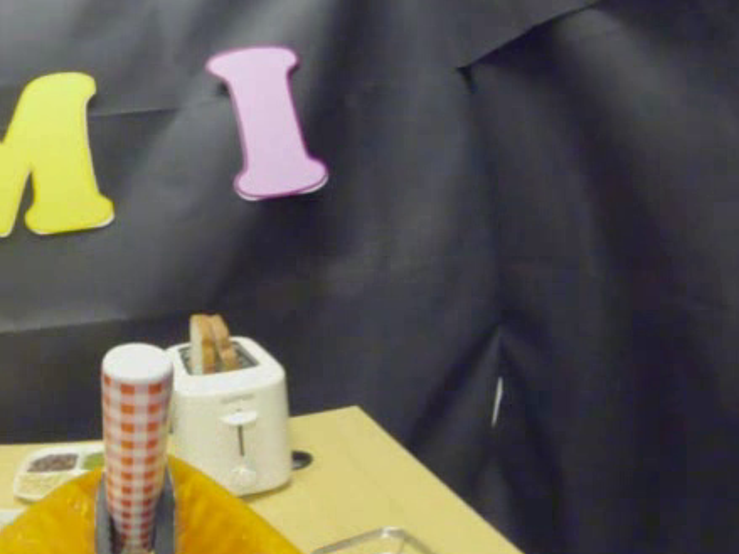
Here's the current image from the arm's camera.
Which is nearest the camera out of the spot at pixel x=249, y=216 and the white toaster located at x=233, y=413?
the white toaster located at x=233, y=413
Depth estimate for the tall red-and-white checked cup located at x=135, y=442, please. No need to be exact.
approximately 4 in
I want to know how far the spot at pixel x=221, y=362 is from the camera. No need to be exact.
approximately 24 in
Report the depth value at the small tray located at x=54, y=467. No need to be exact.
approximately 23 in
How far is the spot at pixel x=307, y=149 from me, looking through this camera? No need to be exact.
approximately 37 in
